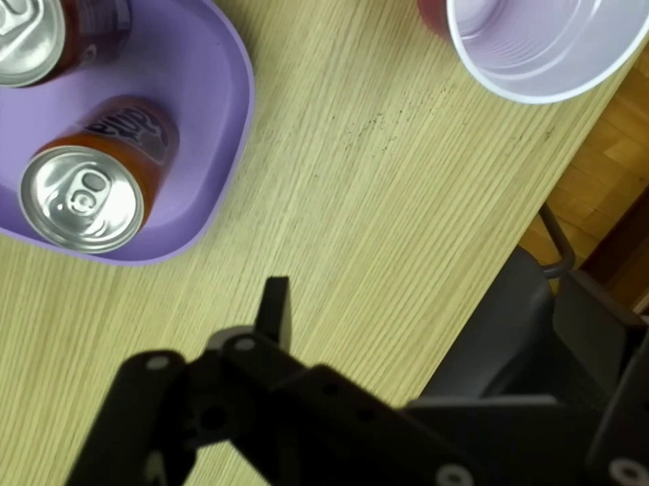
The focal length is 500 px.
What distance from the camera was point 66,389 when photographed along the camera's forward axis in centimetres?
41.7

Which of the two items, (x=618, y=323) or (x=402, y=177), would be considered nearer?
(x=618, y=323)

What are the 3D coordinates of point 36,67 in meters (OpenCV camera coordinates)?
(-0.117, -0.071, 0.203)

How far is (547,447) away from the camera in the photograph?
0.284 feet

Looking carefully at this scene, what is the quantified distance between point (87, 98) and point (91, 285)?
0.460 feet

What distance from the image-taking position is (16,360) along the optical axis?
0.400 m

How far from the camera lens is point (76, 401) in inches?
16.68

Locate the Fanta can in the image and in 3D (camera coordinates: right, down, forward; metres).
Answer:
[130, 136], at (-0.097, -0.054, 0.249)

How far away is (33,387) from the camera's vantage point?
413mm

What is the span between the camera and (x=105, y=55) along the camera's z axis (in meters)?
0.273

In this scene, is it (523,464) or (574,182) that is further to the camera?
(574,182)

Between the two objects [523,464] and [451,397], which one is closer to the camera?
[523,464]

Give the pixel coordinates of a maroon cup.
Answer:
[556,40]

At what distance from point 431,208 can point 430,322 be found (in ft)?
0.344

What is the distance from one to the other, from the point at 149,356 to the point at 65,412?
38.7cm

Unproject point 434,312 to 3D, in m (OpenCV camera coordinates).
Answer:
(0.092, 0.058, 0.412)

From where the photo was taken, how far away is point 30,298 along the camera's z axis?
375mm

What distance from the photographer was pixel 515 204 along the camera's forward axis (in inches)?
14.72
